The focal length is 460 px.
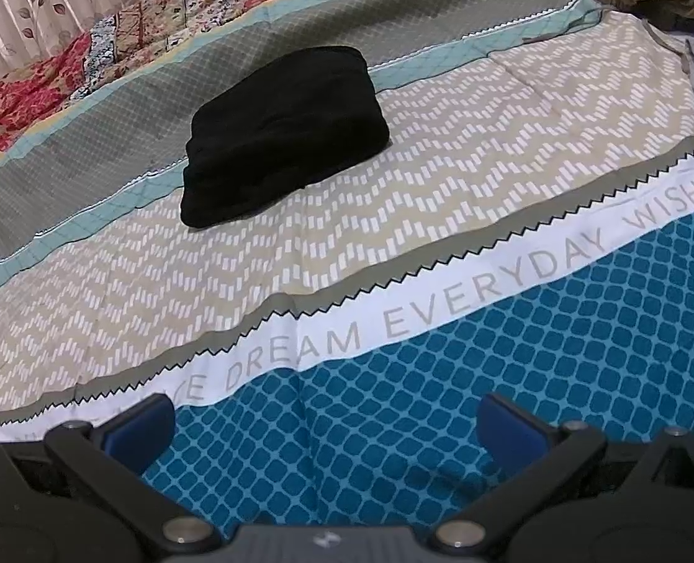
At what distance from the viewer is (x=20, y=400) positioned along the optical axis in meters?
0.34

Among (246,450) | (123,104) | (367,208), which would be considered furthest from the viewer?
(123,104)

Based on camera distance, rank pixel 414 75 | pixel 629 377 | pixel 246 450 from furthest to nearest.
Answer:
pixel 414 75
pixel 246 450
pixel 629 377

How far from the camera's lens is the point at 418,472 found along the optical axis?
7.18 inches

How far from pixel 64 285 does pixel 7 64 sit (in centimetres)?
116.1

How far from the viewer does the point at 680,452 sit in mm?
68

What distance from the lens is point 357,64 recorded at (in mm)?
427

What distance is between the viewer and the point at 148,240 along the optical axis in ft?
1.47

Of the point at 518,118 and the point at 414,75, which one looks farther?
the point at 414,75

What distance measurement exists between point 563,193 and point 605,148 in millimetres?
60

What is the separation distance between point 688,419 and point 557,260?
0.11 m

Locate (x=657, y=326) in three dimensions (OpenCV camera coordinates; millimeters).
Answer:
(148, 21, 185)

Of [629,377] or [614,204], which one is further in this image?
[614,204]

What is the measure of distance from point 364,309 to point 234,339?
0.09 m

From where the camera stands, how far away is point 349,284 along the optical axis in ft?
0.94

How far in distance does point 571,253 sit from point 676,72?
262mm

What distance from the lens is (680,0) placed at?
0.33 metres

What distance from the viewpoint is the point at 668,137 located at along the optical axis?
26.4 centimetres

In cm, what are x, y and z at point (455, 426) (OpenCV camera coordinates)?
(4.9, 6.5, 19.9)

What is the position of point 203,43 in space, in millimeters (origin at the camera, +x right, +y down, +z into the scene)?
(-224, -378, 644)

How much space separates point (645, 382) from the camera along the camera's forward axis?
6.77 inches

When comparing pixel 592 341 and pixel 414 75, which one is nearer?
pixel 592 341

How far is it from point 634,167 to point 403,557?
0.29 meters
